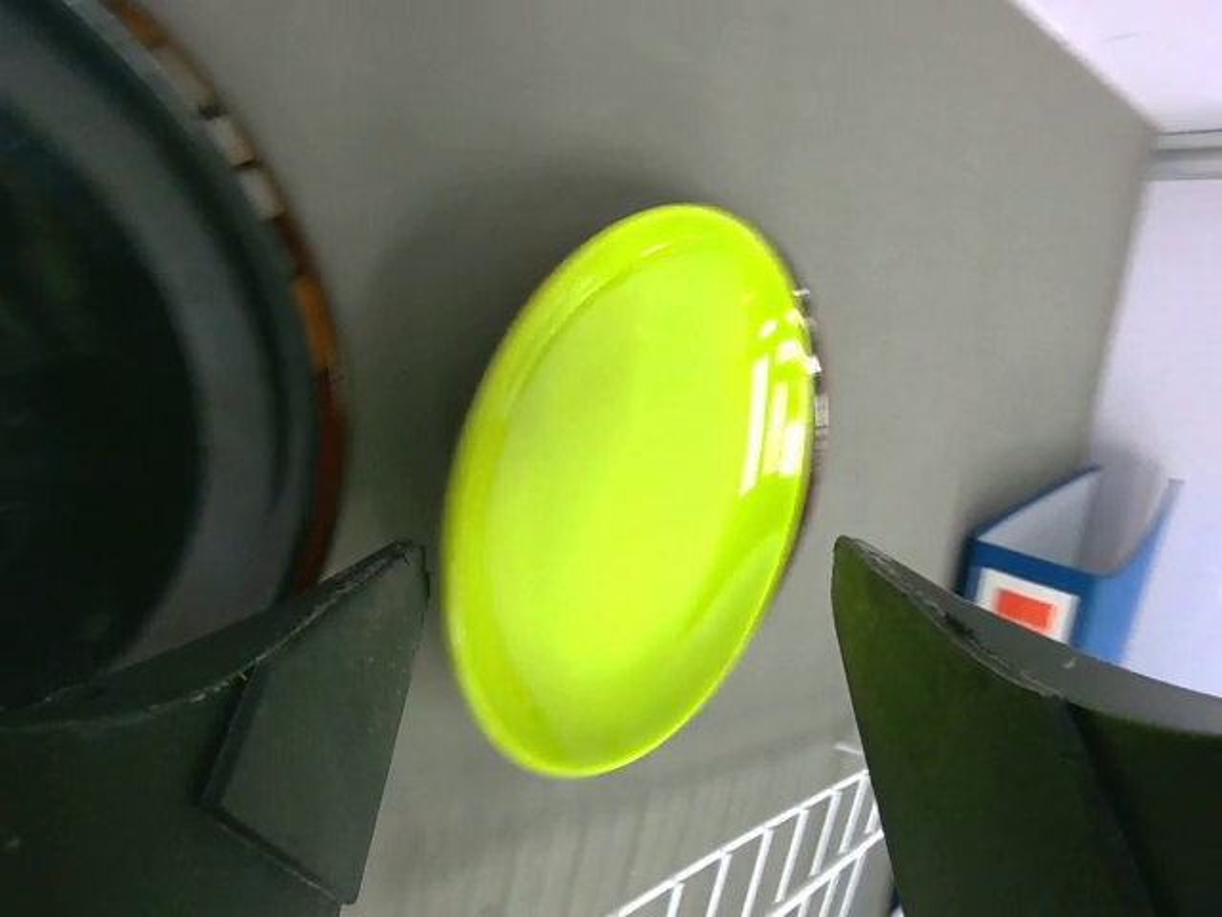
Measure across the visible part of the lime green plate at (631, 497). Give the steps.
Actual size: about 15.2 cm
Edges: (533, 771), (720, 211)
Size in the image = sqrt((720 - 533)^2 + (771 - 211)^2) = 590 px
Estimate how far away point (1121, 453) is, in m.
0.62
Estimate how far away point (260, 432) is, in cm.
12.8
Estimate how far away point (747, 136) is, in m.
0.22
